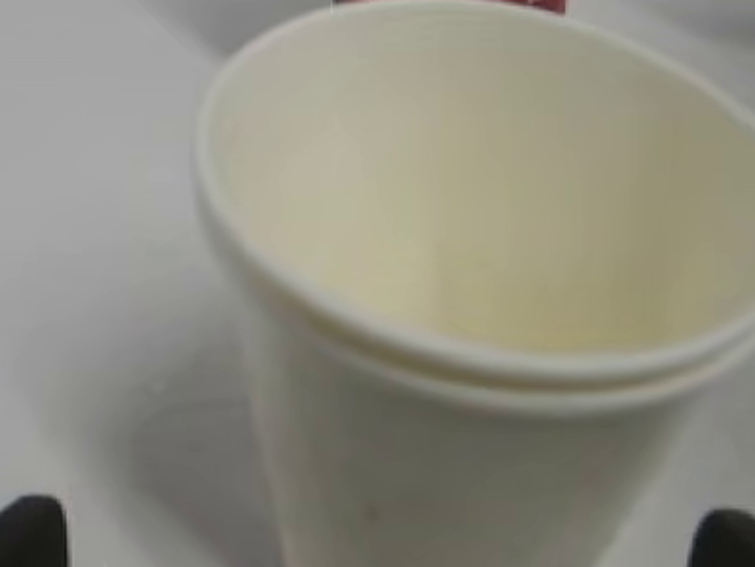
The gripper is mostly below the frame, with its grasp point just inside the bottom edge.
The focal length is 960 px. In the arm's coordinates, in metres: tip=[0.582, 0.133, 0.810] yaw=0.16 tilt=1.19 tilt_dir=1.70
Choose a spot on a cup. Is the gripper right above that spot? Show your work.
Cup: pixel (501, 233)
Going straight down, the gripper lands at: (387, 548)
Gap right in the image ≈ 0.018 m
Gap up in the image ≈ 0.057 m
Image right, in the arm's axes = (cos(yaw), sin(yaw)) = (cos(0.16), sin(0.16)) = (0.987, 0.159)
Image up, in the arm's axes = (-sin(yaw), cos(yaw)) = (-0.159, 0.987)
Move = gap right * image right + gap up * image up = 0.018 * (0.987, 0.159) + 0.057 * (-0.159, 0.987) = (0.009, 0.059) m
Target = tip + move = (0.582, 0.133) + (0.009, 0.059) = (0.591, 0.192) m
Distance to move = sqrt(0.009^2 + 0.059^2) = 0.060 m
Lined up (within 0.02 m)? 0.060 >= 0.02, so no
